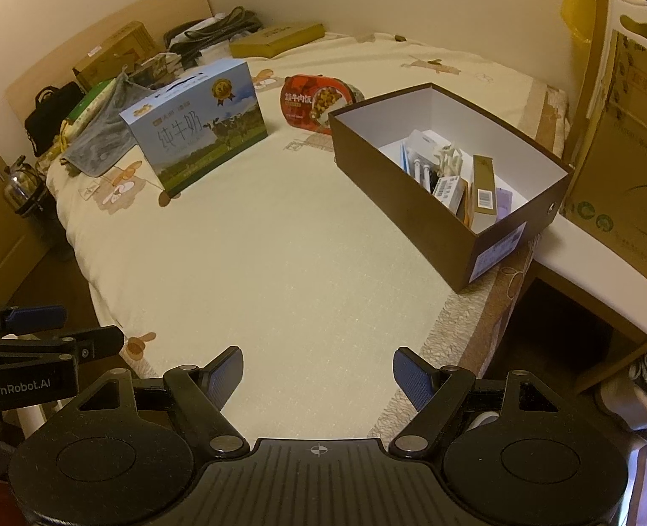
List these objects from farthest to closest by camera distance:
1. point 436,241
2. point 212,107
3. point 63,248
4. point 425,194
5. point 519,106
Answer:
point 63,248 > point 519,106 > point 212,107 > point 436,241 > point 425,194

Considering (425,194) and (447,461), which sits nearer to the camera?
(447,461)

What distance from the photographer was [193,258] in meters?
0.508

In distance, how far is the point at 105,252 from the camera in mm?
565

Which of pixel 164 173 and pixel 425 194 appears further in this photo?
pixel 164 173

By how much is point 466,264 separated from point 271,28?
1505mm

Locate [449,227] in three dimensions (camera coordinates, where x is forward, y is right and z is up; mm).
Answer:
(343, 145, 41)

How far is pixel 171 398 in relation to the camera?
0.247 ft

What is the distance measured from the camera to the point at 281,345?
15.55 inches

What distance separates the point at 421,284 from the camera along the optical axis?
16.42 inches

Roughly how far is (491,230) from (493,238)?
25 millimetres

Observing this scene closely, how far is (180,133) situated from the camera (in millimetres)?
549

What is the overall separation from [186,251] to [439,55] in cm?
105.9

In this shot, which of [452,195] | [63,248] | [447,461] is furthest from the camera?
[63,248]

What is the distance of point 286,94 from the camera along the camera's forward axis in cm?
67.0

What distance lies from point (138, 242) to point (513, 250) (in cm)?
66.8

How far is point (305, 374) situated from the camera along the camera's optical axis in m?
0.367

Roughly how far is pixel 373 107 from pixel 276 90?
475mm

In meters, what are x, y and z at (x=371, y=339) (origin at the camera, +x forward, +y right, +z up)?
(0.383, 0.060, -0.095)

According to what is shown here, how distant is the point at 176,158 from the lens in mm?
577

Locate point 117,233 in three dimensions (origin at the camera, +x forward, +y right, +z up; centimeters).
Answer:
(59.4, -45.7, 7.2)

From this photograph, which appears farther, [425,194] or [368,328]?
[368,328]

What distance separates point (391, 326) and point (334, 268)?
0.120 metres
